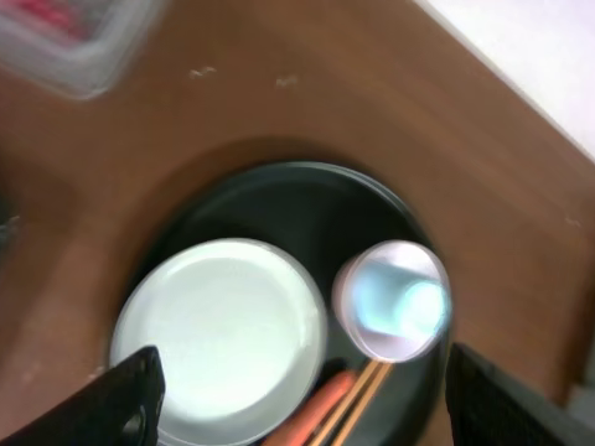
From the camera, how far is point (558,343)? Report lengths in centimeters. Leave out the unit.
55.1
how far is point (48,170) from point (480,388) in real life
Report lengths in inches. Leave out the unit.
14.1
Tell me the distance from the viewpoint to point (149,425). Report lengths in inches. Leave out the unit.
3.4
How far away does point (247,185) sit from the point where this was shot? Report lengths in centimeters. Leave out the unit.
38.3
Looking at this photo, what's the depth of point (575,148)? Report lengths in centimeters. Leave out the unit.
57.3
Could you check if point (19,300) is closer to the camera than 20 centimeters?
no
